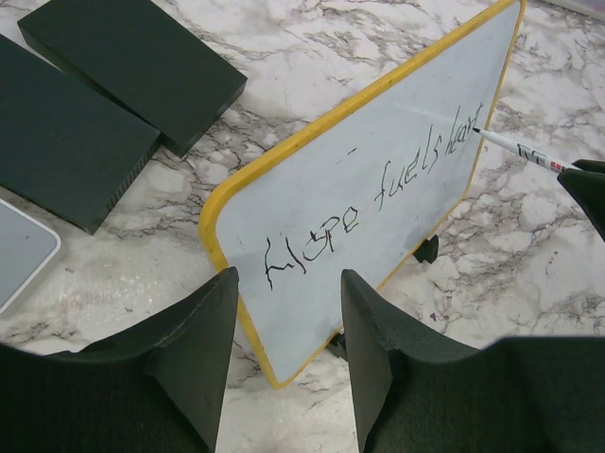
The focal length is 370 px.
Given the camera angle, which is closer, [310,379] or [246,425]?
[246,425]

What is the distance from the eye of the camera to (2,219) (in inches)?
9.97

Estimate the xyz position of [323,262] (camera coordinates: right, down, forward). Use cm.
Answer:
(1.2, 2.0, 23.7)

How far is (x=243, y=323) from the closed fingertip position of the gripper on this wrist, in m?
0.07

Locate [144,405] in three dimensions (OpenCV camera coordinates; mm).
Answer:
(-28, 31, 64)

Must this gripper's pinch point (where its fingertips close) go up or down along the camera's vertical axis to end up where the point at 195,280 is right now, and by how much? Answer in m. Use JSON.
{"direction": "down", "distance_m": 0.023}

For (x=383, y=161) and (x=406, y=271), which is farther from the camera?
(x=406, y=271)

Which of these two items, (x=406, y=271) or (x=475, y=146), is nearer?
(x=475, y=146)

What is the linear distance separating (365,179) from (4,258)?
0.813 ft

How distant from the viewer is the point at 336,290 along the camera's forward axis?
0.28m

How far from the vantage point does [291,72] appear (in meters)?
0.40

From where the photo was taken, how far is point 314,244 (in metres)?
0.22

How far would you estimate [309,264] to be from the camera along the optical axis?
8.84 inches

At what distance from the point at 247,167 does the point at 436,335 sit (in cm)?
10.1

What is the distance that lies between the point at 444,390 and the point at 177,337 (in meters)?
0.06

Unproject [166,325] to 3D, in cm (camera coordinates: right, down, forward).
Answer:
(-3.4, 2.3, 8.9)

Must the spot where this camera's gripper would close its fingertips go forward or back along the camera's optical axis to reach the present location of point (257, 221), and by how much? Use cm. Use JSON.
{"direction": "forward", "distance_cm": 1.9}

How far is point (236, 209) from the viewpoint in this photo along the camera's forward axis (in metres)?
0.15

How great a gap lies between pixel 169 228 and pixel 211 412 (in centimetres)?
23.1

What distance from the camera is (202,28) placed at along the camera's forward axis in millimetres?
374

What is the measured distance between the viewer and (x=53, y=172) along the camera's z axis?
274mm

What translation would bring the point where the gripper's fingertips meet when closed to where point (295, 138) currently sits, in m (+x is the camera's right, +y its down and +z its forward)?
(0.002, -0.060, 0.013)

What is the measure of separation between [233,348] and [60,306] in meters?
0.14

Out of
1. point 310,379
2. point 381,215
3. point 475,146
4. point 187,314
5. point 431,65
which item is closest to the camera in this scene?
point 187,314

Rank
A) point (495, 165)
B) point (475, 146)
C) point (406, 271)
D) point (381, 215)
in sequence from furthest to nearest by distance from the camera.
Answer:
point (495, 165) → point (406, 271) → point (475, 146) → point (381, 215)

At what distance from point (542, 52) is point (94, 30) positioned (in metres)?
0.64

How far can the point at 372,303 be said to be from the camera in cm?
10.4
